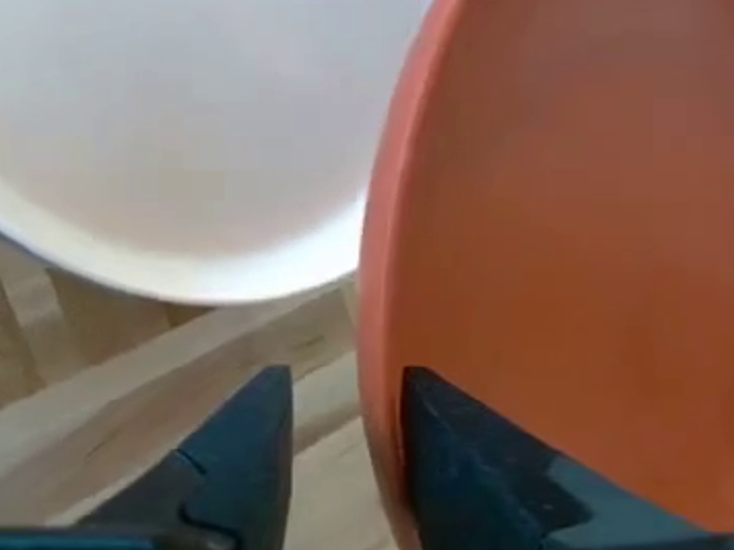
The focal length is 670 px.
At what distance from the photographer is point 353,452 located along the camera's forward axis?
45.3 centimetres

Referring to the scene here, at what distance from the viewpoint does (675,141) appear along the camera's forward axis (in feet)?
0.539

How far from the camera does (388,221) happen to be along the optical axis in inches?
3.80

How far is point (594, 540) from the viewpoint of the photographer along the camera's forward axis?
5.9 centimetres

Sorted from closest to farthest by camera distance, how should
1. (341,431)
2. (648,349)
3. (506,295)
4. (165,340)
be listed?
(506,295) → (648,349) → (165,340) → (341,431)

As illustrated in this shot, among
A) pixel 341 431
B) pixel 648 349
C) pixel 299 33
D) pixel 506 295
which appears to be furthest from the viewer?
pixel 341 431

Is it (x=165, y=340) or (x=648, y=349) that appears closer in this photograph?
(x=648, y=349)

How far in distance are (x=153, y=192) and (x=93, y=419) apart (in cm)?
22.5

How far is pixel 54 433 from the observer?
0.334 meters

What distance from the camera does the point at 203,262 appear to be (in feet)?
0.548

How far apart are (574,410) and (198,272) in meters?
0.094

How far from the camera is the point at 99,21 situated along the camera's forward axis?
162mm

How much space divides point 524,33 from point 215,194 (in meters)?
0.090

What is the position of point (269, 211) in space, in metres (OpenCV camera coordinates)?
(-0.028, -0.018, 0.186)

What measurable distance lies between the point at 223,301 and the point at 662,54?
11.5cm

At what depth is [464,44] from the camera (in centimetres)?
11.4

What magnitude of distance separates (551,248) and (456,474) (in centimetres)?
7.5

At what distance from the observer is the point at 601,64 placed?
0.143 meters

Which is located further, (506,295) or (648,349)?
(648,349)

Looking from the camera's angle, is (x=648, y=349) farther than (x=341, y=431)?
No

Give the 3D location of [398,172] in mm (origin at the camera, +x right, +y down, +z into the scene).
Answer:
(4, -14, 95)

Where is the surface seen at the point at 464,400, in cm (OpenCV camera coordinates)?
(1.3, 1.7, 9.4)
